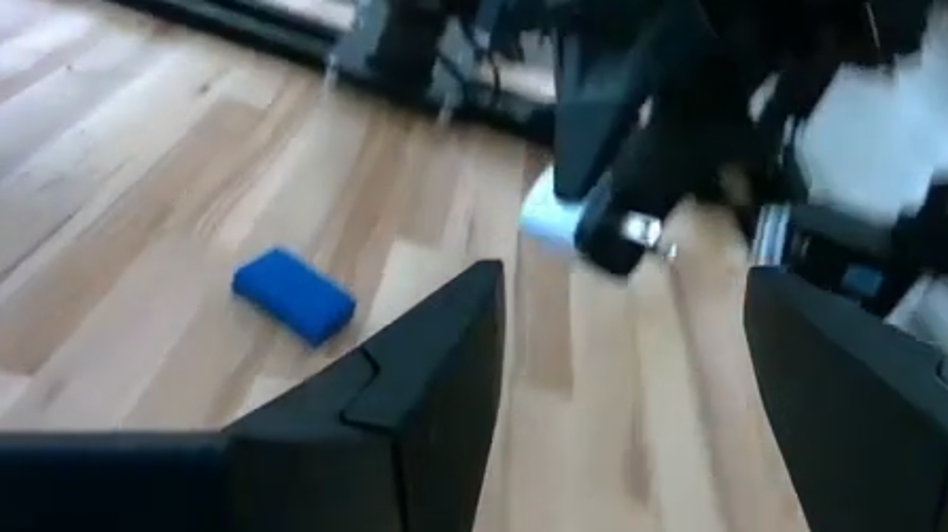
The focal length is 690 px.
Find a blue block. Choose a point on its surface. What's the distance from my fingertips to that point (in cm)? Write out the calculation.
Where the fingertips would meet: pixel (627, 306), depth ≈ 11.0 cm
Blue block: pixel (278, 282), depth ≈ 38.2 cm
Forward = object depth - fingertip depth = 38.2 - 11.0 = 27.2 cm
Right of the fingertips ≈ -16.9 cm
Down from the fingertips ≈ 3.5 cm
Distance = √(forward² + right² + down²) = √(27.2² + (-16.9)² + 3.5²) = 32.2 cm
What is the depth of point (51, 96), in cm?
46.1
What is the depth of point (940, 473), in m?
0.06
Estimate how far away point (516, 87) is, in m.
0.71
